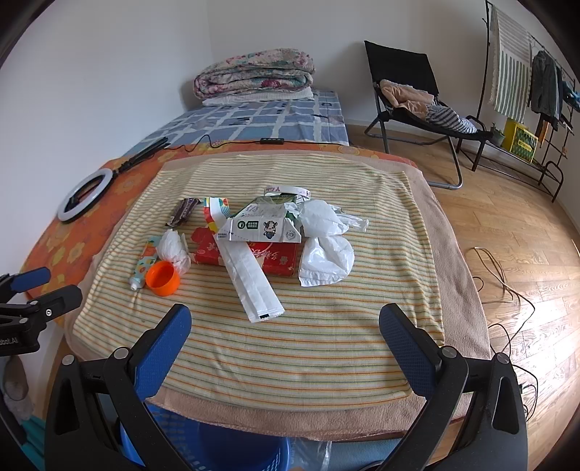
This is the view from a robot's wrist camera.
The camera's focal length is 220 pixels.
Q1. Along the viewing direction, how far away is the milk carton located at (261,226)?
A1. 24.8 centimeters

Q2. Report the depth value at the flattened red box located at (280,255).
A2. 28.3 centimeters

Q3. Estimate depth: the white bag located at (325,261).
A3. 26.2 centimeters

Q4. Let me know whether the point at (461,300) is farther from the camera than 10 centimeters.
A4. Yes

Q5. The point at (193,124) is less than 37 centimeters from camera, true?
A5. No

